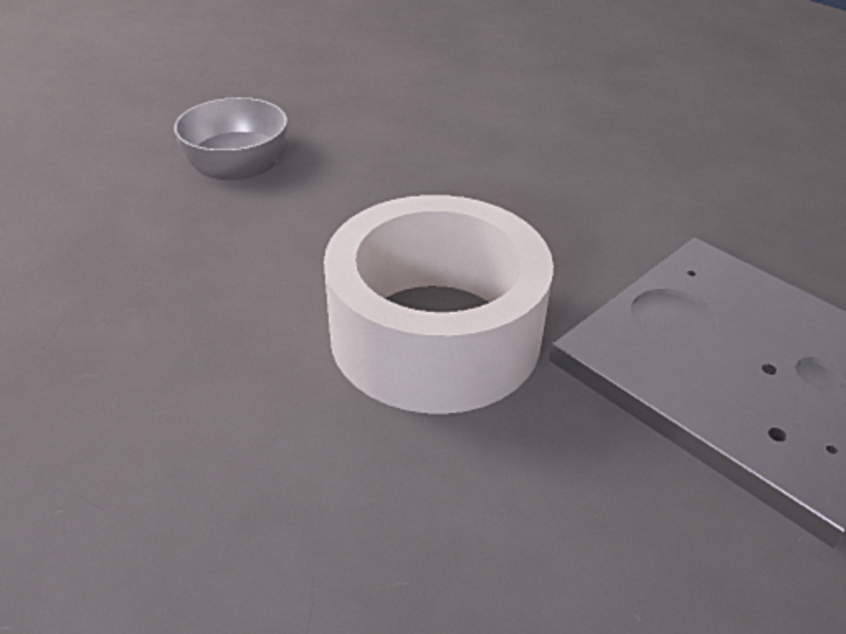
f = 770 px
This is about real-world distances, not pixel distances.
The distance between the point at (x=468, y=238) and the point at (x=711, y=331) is 5.0 inches.
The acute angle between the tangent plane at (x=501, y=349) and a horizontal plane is 90 degrees.
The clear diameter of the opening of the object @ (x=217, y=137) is 2.7 inches.
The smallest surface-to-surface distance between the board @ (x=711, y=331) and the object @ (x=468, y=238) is 0.2 inches.
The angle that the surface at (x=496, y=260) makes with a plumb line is 0 degrees.
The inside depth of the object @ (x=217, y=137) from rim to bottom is 0.9 inches.
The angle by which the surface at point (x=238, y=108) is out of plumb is 8 degrees.
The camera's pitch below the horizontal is 42 degrees.
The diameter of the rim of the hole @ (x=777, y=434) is 0.3 inches.
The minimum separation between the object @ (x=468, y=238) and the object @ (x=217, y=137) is 4.9 inches.
